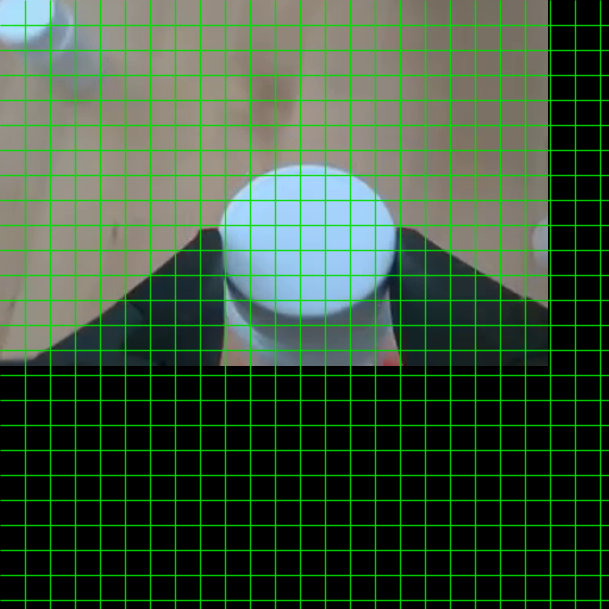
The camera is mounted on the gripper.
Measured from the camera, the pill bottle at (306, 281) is 98 mm away.
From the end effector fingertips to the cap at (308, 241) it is 10 mm.
